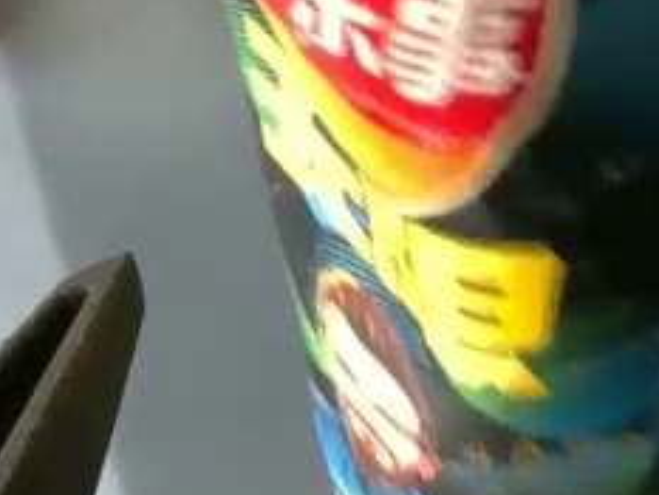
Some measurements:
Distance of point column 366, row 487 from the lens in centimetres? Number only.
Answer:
14.9
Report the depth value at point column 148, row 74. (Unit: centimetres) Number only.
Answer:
32.0
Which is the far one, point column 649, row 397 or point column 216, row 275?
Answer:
point column 216, row 275
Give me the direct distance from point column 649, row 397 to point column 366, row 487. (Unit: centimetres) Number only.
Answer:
5.8
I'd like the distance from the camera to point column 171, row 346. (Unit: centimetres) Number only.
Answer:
25.6
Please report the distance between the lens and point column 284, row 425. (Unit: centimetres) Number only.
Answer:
23.8
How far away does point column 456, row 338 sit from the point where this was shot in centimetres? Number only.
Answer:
9.8
